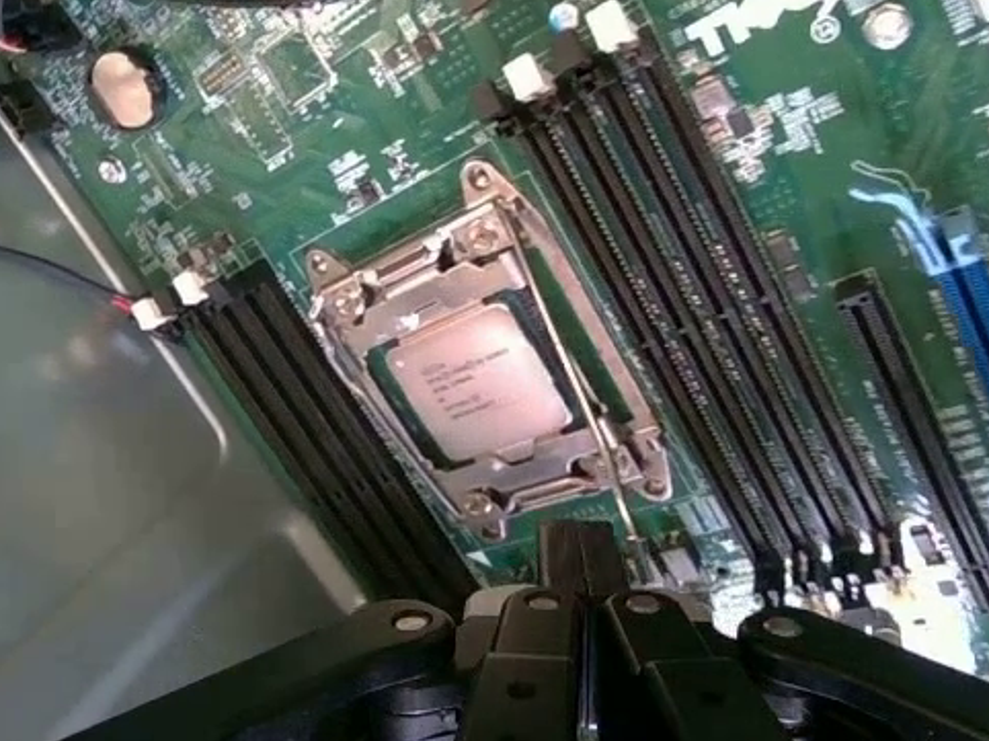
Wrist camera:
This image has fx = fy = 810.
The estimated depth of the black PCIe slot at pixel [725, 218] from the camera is 181 mm.
